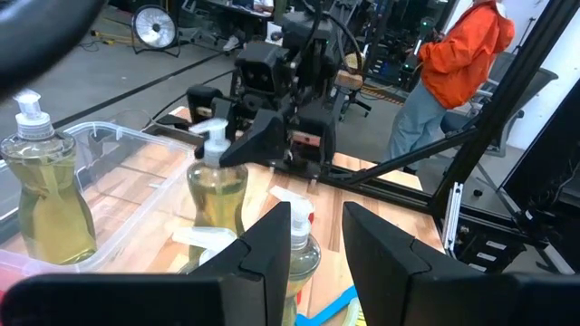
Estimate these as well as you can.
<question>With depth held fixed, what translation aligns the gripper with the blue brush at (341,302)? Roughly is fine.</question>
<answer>right: 3 in and down: 12 in</answer>
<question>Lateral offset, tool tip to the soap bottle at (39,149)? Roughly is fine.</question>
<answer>left: 11 in</answer>
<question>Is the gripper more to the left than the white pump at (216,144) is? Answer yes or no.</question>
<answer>no</answer>
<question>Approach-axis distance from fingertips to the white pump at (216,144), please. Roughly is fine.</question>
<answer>6 in</answer>
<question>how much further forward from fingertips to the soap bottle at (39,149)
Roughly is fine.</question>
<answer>7 in</answer>
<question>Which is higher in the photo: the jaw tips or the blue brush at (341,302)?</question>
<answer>the jaw tips</answer>
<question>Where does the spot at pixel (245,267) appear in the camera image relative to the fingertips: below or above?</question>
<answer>below</answer>
